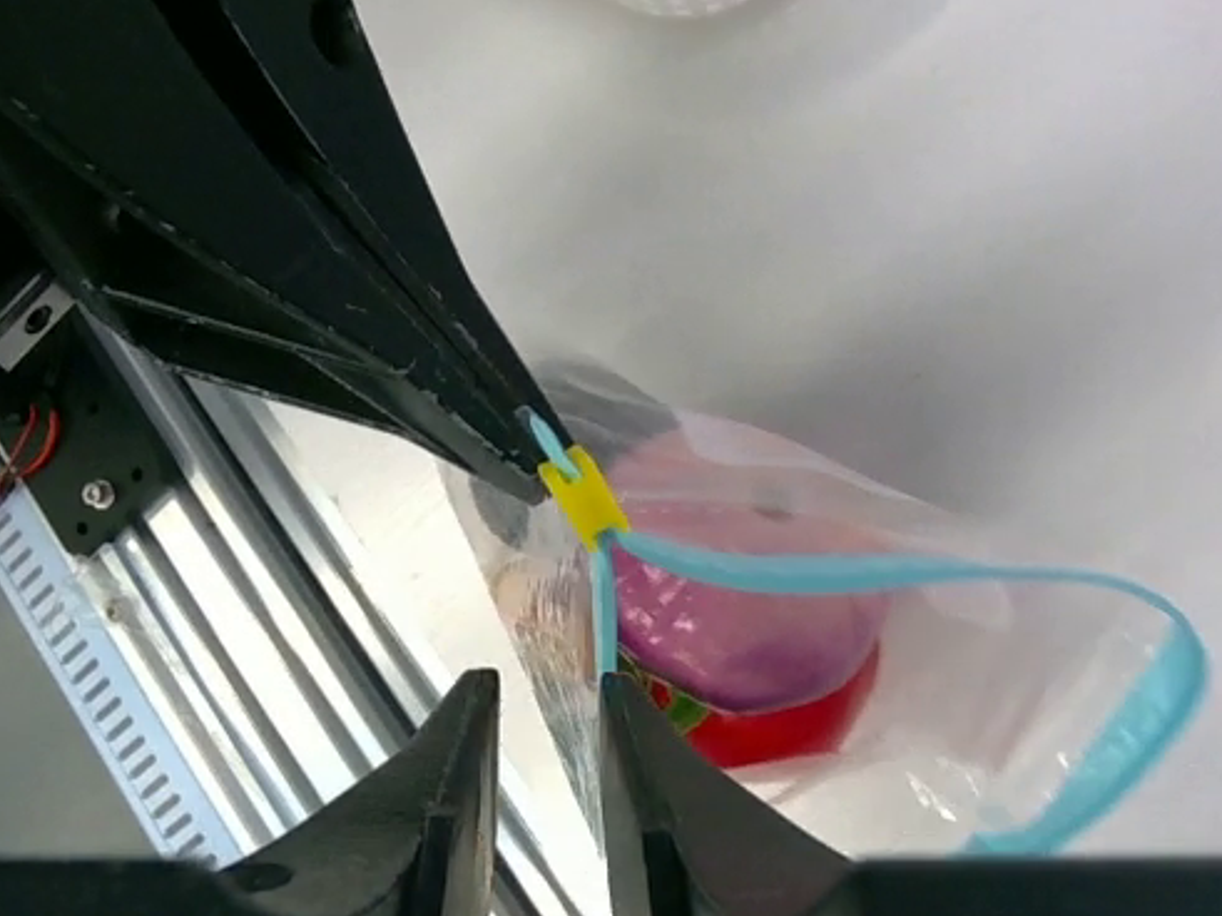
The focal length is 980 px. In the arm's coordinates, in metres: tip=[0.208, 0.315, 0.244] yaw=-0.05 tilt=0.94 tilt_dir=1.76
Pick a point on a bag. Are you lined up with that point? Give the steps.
Bag: at (922, 640)
Where the gripper would land if lowered vertically: (742, 629)
Gap right in the image: about 0.064 m
Gap up in the image: about -0.004 m
Image right, in the arm's axes = (cos(yaw), sin(yaw)) = (cos(-0.05), sin(-0.05)) = (0.999, -0.050)
Image up, in the arm's axes = (-sin(yaw), cos(yaw)) = (0.050, 0.999)
Move = gap right * image right + gap up * image up = 0.064 * (0.999, -0.050) + (-0.004) * (0.050, 0.999) = (0.064, -0.007) m
Target = tip + move = (0.208, 0.315) + (0.064, -0.007) = (0.272, 0.308) m
Distance to move = sqrt(0.064^2 + (-0.007)^2) = 0.064 m
Lined up (within 0.02 m)? 0.064 >= 0.02, so no
